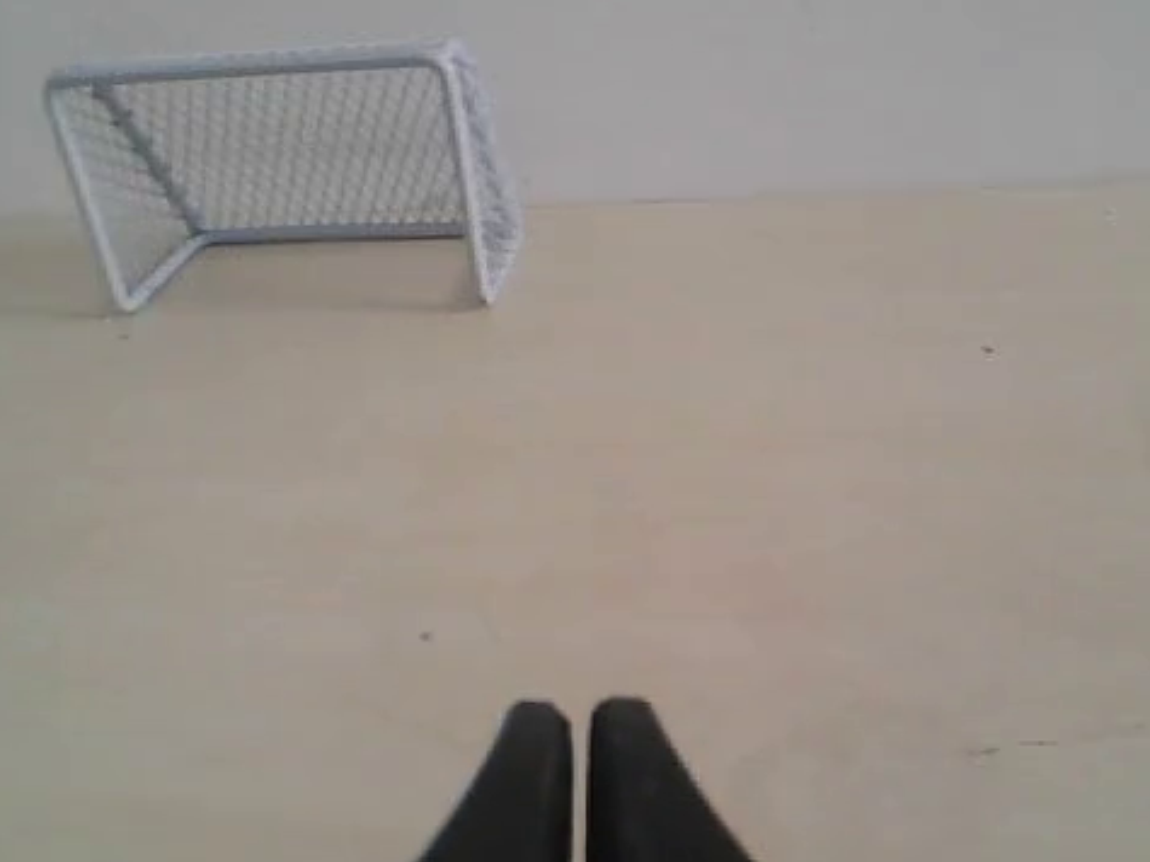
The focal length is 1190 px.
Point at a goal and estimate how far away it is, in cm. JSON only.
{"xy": [277, 165], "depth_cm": 67.1}
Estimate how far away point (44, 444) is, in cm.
53.1
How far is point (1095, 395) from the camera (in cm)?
47.7
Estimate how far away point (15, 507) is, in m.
0.491
